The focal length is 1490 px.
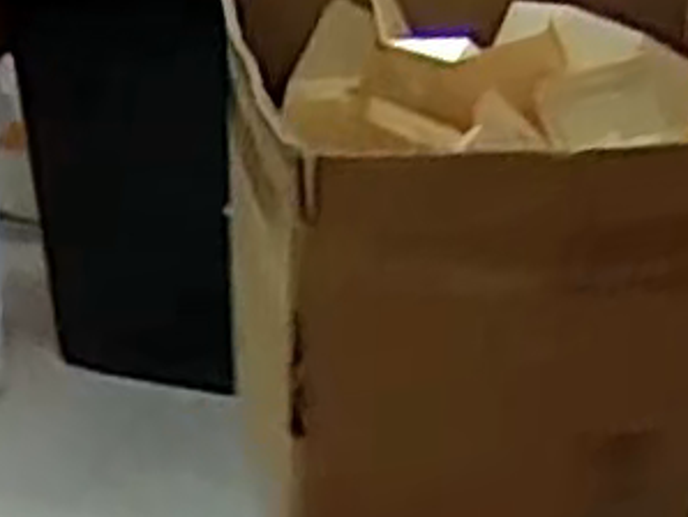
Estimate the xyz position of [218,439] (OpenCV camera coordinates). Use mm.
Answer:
(-164, 236, 1924)

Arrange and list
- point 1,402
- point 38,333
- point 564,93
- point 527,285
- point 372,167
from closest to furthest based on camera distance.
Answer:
point 372,167 → point 527,285 → point 564,93 → point 1,402 → point 38,333

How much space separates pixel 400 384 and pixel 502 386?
77mm

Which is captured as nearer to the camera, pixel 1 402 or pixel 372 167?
pixel 372 167

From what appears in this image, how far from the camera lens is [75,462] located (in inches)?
72.58

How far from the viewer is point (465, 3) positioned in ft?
4.352

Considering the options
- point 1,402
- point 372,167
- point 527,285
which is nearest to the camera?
point 372,167

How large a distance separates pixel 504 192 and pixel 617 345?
0.175 metres

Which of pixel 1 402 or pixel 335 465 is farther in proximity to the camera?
pixel 1 402

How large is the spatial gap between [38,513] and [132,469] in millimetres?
138

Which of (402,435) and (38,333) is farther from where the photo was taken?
(38,333)

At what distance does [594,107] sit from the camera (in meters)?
1.243

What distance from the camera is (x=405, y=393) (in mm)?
1011

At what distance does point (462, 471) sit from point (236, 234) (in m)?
0.422

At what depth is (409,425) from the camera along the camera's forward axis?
3.375 ft

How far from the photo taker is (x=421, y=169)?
2.965 feet

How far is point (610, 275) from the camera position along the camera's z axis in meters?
1.008

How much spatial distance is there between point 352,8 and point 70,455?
0.788 metres

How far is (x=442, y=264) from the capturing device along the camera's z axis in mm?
951

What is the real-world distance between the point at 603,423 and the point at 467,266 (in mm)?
196

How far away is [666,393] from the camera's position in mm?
1080

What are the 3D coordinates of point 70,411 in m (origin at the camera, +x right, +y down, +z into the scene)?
(-0.361, 0.202, 1.939)

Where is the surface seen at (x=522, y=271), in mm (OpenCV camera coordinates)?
(116, 9, 979)
